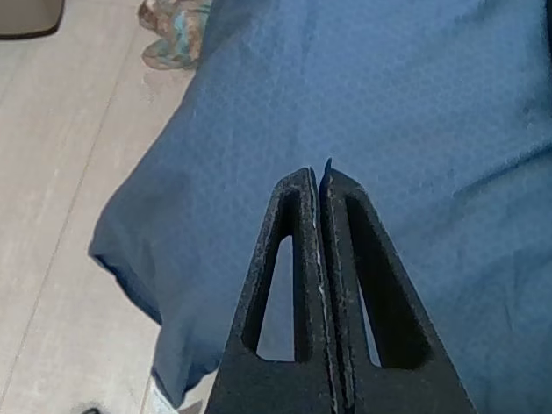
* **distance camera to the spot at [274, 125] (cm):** 33.8
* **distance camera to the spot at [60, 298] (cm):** 96.9
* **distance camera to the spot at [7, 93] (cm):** 118.3
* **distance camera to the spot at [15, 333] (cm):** 93.5
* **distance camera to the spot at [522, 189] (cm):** 33.5
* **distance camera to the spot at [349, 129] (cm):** 33.2
